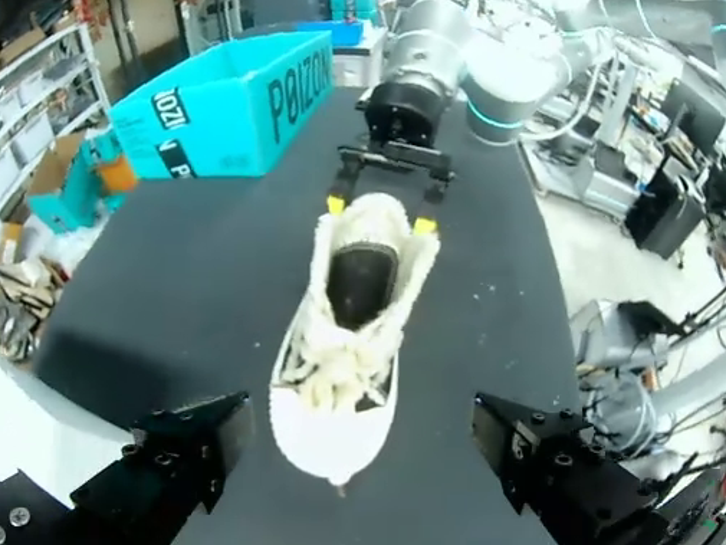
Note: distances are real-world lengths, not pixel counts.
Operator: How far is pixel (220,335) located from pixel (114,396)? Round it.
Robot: about 15 centimetres
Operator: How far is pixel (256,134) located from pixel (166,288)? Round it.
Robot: about 23 centimetres
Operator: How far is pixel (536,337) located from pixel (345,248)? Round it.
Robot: about 22 centimetres
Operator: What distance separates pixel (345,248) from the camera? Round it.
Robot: about 23 centimetres
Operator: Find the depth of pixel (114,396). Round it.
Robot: about 22 centimetres
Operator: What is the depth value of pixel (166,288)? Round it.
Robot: about 30 centimetres
